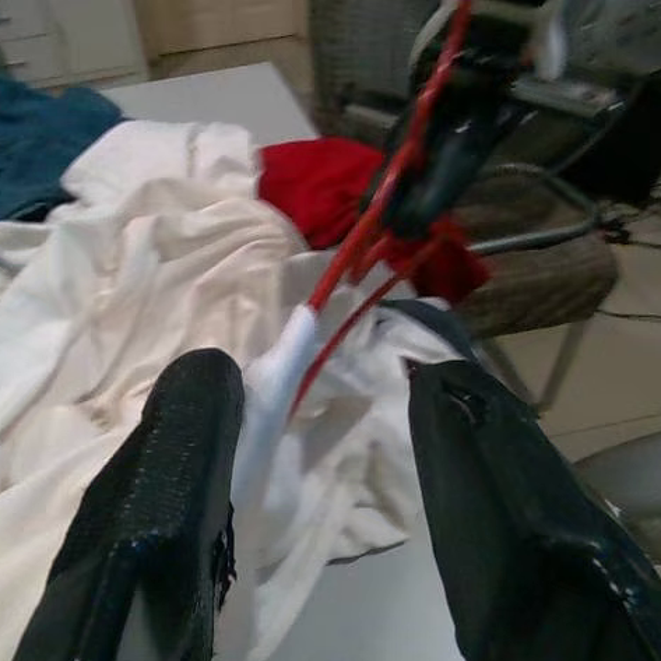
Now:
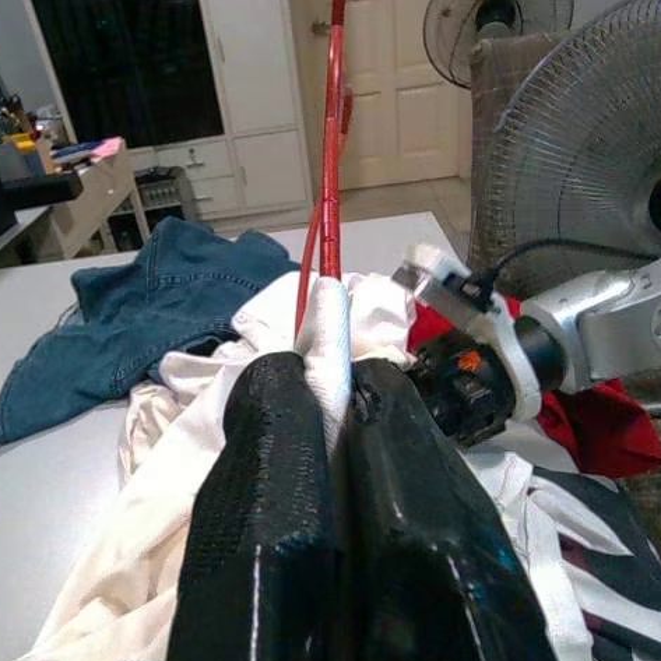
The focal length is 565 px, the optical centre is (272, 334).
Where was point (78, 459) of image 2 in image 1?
out of view
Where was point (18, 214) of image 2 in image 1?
out of view
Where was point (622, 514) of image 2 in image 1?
[455, 330]
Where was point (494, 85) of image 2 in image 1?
out of view
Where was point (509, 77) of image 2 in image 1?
out of view
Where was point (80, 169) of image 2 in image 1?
out of view
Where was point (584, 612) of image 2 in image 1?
hidden
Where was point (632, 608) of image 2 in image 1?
hidden
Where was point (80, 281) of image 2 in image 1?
out of view
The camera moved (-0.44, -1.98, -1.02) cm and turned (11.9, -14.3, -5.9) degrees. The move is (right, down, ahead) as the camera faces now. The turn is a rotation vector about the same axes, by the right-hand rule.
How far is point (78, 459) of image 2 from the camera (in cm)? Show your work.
In image 1: out of view, so can't triangulate
Depth: about 47.7 cm
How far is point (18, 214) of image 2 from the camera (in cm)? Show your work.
In image 1: out of view, so can't triangulate
Depth: about 110.9 cm
